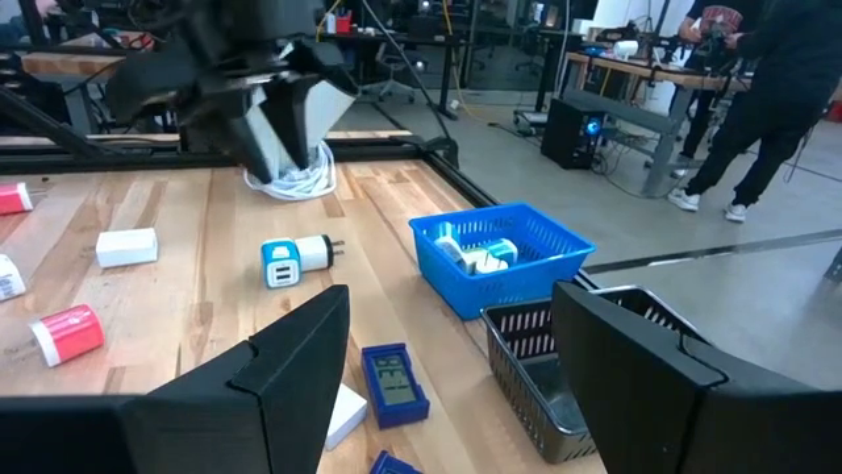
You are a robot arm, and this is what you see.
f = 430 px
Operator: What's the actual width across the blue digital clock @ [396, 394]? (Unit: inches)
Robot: I'd put it at 1.4 inches.
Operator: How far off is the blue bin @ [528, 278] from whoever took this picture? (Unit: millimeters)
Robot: 382 millimeters.
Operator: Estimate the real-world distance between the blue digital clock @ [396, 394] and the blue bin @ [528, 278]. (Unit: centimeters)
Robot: My estimate is 15.8 centimeters.
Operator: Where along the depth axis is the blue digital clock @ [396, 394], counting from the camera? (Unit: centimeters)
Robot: Estimated at 29.9 centimeters.
